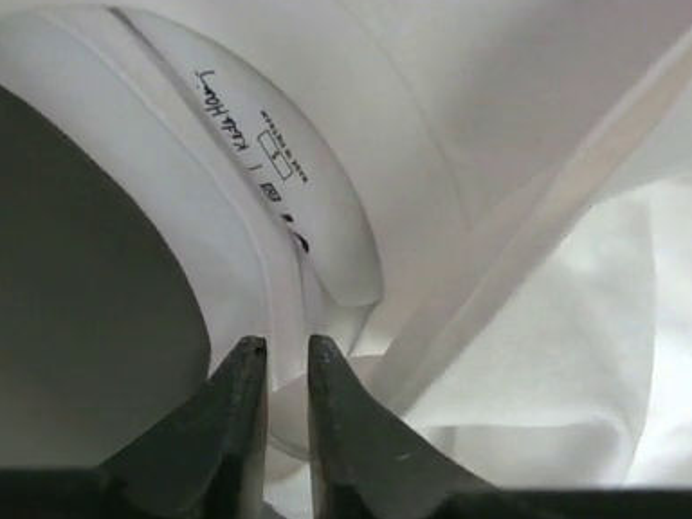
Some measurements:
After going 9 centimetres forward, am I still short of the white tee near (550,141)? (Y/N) N.
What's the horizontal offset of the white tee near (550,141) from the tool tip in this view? 6.1 centimetres right.
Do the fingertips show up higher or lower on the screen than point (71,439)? Higher.
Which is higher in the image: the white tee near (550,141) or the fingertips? The white tee near (550,141).
